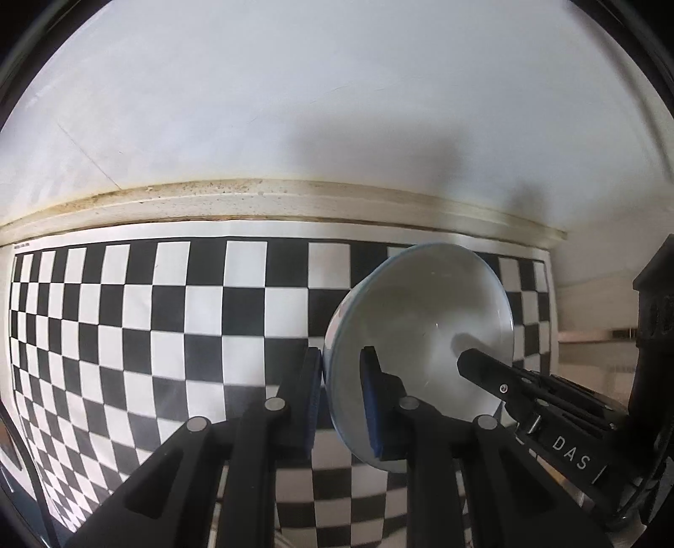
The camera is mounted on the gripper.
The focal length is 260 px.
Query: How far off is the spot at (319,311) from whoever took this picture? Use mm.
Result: That's 248mm.
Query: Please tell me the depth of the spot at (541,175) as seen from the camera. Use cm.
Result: Somewhere near 17.7cm.
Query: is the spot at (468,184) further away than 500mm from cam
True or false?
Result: false
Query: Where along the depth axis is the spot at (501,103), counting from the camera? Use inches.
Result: I'd say 4.3in.
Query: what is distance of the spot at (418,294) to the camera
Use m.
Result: Close to 0.157m.
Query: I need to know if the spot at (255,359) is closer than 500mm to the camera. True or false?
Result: true
